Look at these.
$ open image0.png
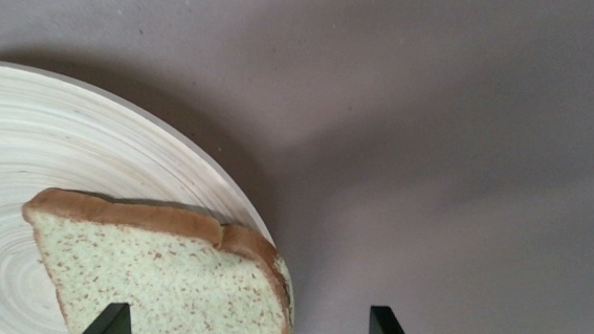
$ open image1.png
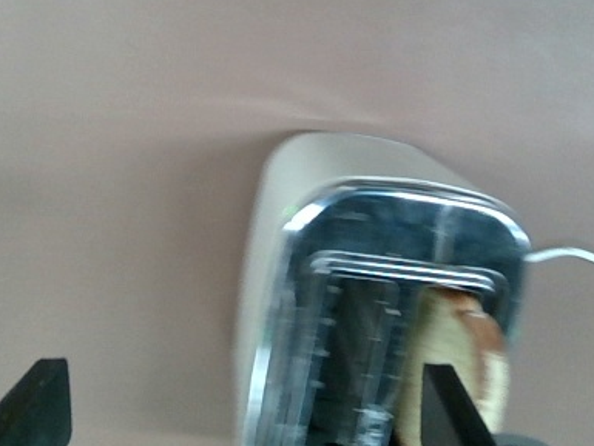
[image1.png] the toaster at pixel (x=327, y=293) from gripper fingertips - 18.2 cm
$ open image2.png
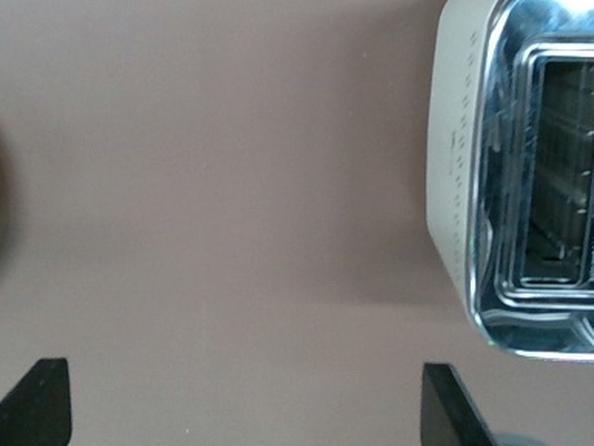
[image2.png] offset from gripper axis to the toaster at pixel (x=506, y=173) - 14.1 cm right and 2.8 cm up
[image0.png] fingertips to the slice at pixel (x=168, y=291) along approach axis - 4.8 cm
